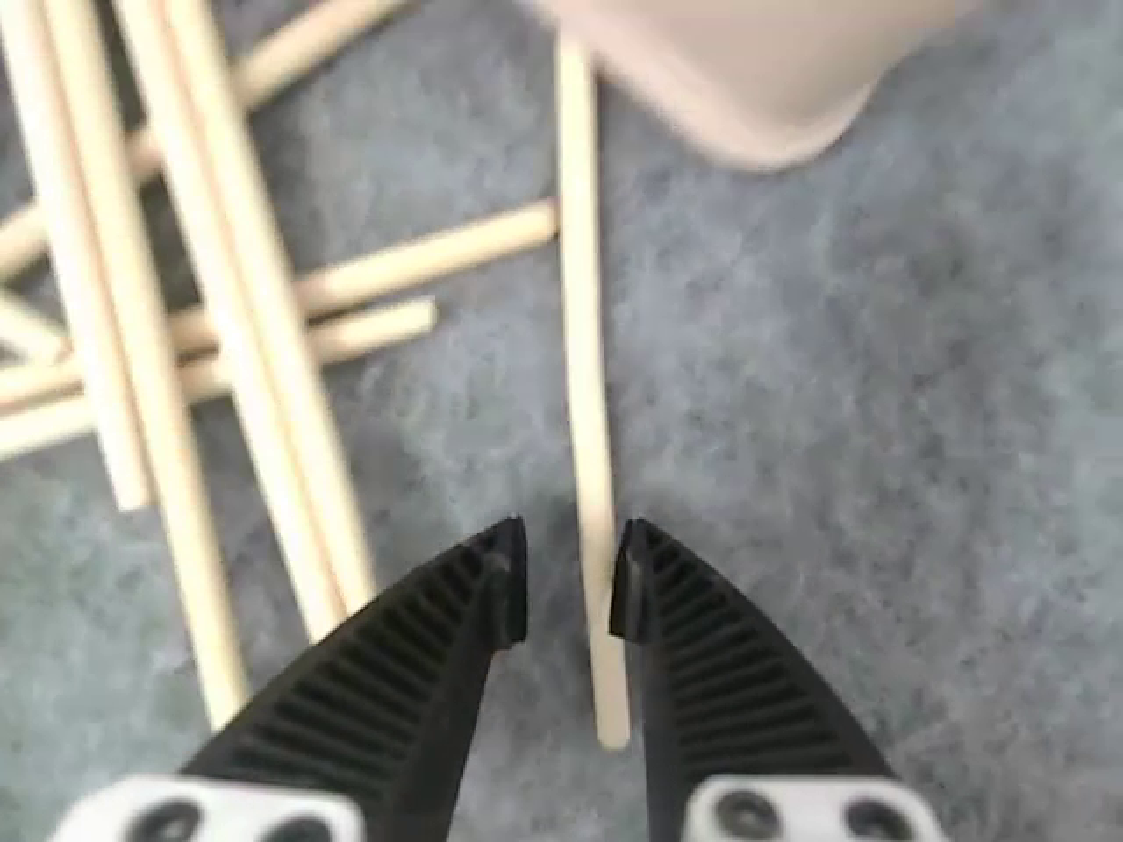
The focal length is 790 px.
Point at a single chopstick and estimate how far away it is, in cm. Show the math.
Location: (583, 388)
Edges: (570, 42), (609, 749)
Size in the image = sqrt((609 - 570)**2 + (749 - 42)**2) = 708 px
Real size ~ 11.6 cm
Distance = focal length * real size / size in the image = 790 * 11.6 / 708 = 12.9 cm
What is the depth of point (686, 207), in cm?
13.3
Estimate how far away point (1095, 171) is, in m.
0.15
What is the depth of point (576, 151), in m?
0.12
